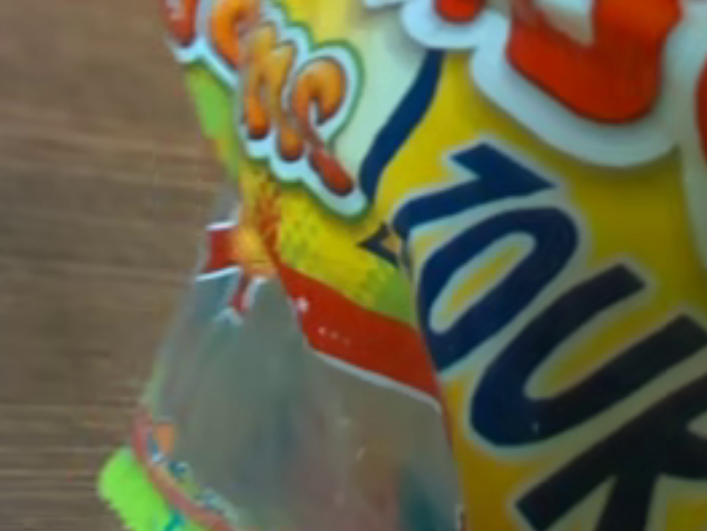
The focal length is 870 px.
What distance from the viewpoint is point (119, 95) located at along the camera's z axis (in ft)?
0.674

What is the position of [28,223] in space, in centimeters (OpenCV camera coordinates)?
(-6.8, -0.9, 19.7)

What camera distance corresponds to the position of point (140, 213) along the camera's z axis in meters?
0.204

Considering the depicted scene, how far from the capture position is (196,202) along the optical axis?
0.208 metres

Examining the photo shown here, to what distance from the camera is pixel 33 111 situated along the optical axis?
0.654ft

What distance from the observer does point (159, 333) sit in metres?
0.202

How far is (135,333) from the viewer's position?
0.658 ft

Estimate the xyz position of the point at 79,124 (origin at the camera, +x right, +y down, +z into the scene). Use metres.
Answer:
(-0.059, -0.031, 0.202)

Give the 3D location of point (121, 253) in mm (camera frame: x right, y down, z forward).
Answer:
(-50, -3, 202)

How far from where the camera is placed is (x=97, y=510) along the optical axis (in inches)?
7.66

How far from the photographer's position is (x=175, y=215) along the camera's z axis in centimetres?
20.6

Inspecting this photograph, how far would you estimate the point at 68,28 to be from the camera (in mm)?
203
